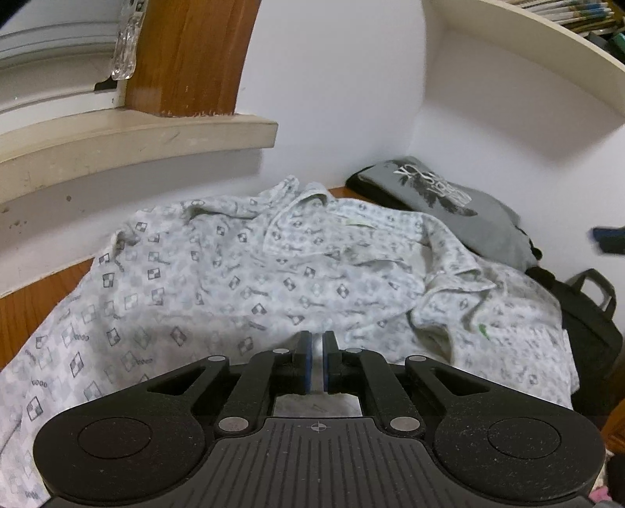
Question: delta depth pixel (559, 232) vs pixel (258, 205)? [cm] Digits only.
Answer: 26.2

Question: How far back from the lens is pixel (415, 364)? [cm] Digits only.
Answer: 9.0

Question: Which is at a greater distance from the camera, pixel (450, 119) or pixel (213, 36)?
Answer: pixel (450, 119)

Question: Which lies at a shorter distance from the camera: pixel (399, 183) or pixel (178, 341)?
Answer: pixel (178, 341)

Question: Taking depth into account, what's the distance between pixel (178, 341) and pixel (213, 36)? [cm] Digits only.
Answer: 22.9

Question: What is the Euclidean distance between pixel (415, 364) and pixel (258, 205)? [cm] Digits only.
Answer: 23.3

